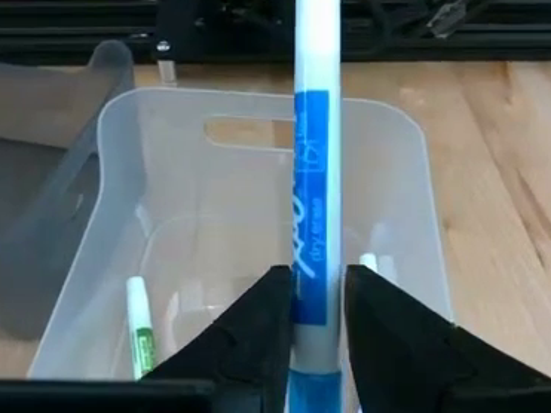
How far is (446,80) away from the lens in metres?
0.352

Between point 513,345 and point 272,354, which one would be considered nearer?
point 272,354

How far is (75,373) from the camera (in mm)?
199

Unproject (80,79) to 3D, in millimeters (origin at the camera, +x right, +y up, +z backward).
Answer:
(-108, 71, -266)

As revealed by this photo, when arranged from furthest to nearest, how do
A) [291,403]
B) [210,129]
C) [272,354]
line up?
[210,129], [291,403], [272,354]

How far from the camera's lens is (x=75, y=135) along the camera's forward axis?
0.971 ft

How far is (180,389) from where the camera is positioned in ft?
0.114

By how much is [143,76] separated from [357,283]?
301 millimetres

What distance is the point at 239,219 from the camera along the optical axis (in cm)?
27.0

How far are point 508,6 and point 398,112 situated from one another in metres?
0.245

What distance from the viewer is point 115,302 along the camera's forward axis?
233 mm

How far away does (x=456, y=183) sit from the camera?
29.0 cm

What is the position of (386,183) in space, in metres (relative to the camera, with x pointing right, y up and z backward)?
(0.054, 0.011, -0.232)

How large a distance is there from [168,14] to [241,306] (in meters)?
0.332

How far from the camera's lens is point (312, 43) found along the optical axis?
105 mm

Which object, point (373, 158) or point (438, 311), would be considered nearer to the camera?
point (438, 311)

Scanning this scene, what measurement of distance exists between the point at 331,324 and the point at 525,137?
271 mm

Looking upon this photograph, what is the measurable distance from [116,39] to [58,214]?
0.706 ft

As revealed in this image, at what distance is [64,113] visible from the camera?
0.944 ft

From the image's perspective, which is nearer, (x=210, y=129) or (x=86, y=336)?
(x=86, y=336)

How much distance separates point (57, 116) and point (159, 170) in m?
0.090

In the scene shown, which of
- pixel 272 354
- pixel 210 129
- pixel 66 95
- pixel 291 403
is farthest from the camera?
pixel 66 95

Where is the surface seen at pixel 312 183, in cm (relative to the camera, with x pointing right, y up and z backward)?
(0.8, 0.5, -10.3)
